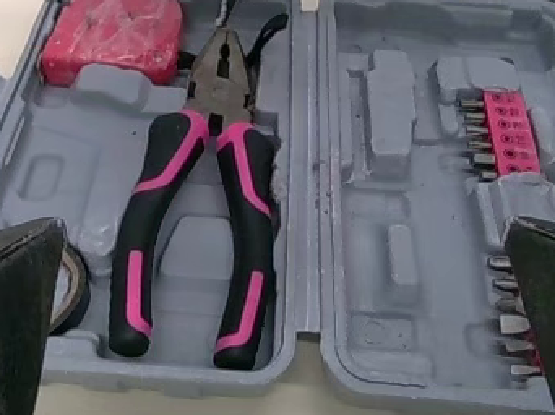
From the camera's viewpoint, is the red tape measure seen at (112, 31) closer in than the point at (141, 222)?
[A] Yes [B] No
[B]
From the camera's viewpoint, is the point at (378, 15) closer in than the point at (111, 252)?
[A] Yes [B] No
[B]
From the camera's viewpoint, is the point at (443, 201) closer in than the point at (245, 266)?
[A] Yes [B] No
[B]
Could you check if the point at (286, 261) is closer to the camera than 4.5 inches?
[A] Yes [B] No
[B]
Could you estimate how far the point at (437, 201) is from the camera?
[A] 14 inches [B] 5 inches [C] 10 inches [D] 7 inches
[C]
